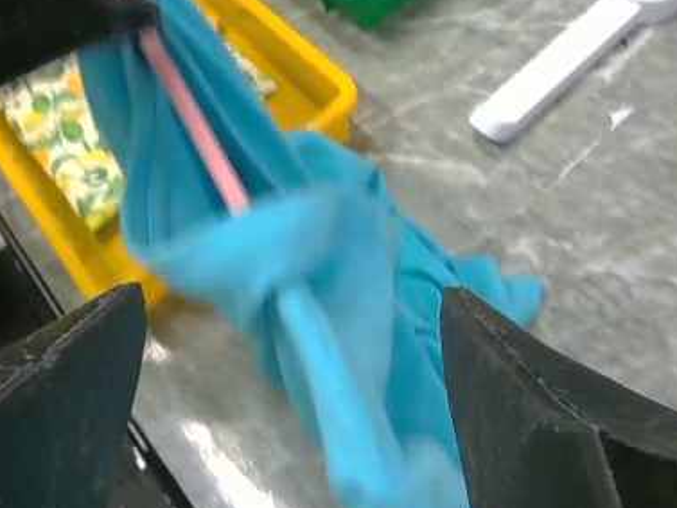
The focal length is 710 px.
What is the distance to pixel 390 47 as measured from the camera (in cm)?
59.3

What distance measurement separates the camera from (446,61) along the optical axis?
1.891 ft

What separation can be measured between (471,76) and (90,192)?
324 mm

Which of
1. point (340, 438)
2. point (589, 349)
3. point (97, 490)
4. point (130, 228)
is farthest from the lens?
point (589, 349)

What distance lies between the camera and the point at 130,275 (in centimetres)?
55.2

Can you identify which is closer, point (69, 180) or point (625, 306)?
point (625, 306)

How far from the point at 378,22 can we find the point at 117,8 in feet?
1.289

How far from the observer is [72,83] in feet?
2.026

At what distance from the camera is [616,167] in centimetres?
51.4

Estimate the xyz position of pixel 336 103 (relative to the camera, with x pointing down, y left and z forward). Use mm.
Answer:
(-110, 2, 508)

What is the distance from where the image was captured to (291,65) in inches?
22.44

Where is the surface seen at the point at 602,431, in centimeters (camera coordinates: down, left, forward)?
(1.8, -2.7, 7.5)

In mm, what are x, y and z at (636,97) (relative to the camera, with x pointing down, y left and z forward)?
(-118, -224, 531)

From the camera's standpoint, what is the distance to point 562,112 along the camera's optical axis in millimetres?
538

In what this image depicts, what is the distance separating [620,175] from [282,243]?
1.182ft

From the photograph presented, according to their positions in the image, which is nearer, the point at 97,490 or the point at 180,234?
the point at 97,490

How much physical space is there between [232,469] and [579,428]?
0.444 meters

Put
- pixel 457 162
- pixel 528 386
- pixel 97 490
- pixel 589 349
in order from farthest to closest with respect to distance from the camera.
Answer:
1. pixel 457 162
2. pixel 589 349
3. pixel 97 490
4. pixel 528 386

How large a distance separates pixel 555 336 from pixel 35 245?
425mm

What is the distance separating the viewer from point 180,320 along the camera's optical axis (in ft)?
1.768

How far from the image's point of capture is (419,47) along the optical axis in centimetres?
58.7

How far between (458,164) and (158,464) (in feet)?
1.021
